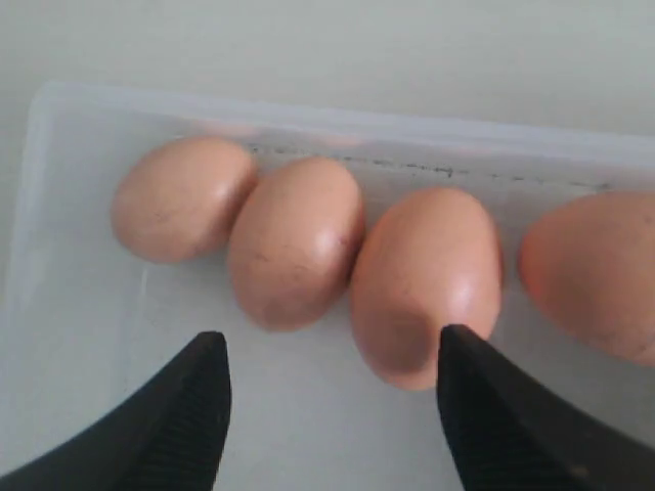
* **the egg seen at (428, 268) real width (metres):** 0.041
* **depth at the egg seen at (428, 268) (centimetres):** 13.3
